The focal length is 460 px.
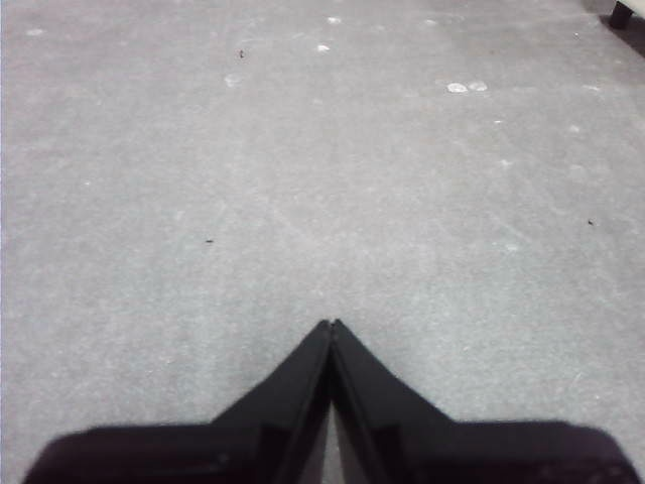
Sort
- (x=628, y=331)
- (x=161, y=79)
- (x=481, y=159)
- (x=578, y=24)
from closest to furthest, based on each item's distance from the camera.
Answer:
(x=628, y=331)
(x=481, y=159)
(x=161, y=79)
(x=578, y=24)

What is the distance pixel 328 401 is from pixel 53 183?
0.254m

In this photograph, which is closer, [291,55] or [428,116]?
[428,116]

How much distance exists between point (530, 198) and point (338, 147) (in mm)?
129

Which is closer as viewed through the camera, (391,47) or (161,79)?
(161,79)

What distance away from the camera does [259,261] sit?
0.243 metres

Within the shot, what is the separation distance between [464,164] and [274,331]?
175mm

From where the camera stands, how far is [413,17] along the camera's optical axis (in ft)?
1.592

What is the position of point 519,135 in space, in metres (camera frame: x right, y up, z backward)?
(0.136, 0.077, -0.331)

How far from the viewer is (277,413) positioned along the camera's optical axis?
0.081 m

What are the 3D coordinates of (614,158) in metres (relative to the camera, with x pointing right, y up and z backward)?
(0.193, 0.057, -0.312)

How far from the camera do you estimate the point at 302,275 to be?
237 millimetres

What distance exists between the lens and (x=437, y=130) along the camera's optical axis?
335mm

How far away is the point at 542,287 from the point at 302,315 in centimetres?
12.2

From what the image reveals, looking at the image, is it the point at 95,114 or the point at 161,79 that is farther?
the point at 161,79

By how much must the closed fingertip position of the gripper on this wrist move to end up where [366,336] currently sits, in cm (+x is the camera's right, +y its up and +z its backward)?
(1.6, -1.4, -8.9)

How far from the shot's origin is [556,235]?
260 millimetres

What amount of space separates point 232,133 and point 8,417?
21.6 centimetres

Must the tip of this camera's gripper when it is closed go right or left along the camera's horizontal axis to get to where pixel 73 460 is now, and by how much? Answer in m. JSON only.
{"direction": "left", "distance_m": 0.030}

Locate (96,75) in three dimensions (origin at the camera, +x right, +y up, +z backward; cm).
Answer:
(-19.6, 14.1, -38.7)

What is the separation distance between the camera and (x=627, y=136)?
332 mm

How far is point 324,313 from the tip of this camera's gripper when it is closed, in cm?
9.7

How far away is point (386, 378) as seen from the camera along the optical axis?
9.4cm

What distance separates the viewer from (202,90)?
371 mm

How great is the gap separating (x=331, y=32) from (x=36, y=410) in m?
0.406

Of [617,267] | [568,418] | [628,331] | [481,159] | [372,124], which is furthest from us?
[372,124]

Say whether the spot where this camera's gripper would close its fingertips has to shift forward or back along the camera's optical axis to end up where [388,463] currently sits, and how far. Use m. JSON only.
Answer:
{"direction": "back", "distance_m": 0.062}
